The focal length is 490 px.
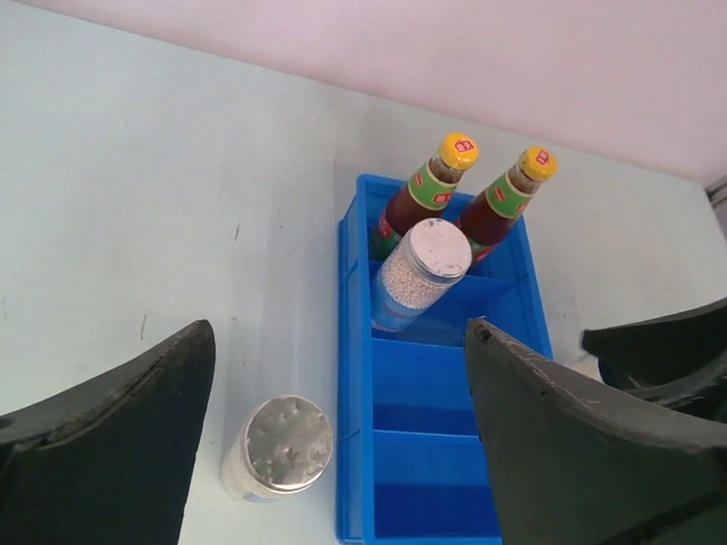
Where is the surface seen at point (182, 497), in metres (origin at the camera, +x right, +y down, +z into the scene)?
(-0.044, 0.055, 0.117)

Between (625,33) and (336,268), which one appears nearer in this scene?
(336,268)

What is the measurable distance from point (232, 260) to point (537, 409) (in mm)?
446

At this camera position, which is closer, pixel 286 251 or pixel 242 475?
pixel 242 475

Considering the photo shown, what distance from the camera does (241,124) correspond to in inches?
23.37

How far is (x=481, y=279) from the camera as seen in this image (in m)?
0.529

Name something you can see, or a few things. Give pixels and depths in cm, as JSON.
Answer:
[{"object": "grey-lidded jar", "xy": [281, 449], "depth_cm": 29.4}]

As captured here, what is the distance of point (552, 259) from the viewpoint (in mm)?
667

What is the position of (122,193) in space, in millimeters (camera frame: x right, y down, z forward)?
(-252, -82, 498)

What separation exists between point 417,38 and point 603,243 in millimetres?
390

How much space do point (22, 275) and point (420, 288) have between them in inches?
14.10

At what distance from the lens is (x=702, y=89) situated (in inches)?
28.03

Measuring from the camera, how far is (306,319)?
0.504 m

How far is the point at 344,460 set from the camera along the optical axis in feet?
1.415

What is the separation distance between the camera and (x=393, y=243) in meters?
0.496

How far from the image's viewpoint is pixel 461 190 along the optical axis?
2.193 feet

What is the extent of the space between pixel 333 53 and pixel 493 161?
0.895 ft

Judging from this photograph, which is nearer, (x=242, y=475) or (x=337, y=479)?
(x=242, y=475)
